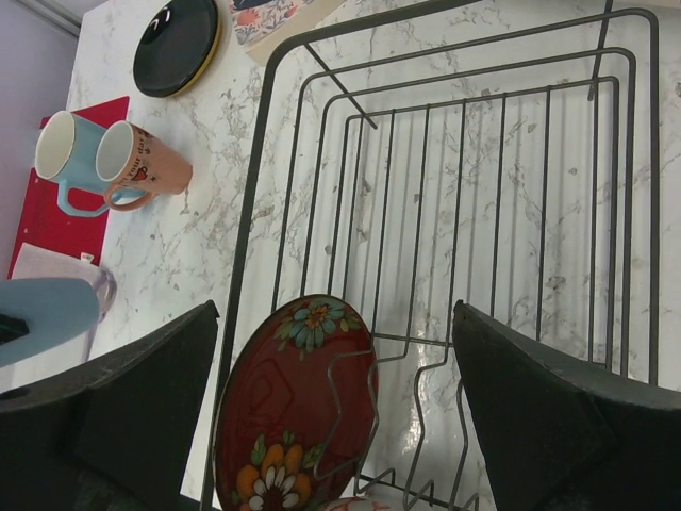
Which way should the salmon-pink mug slide to get closer to the centre of the photo, left or right?
a) left
b) right
b
If a hook dragged the salmon-pink mug horizontally until it reached the nearer side edge of the picture, would it move right or left?
a) right
b) left
b
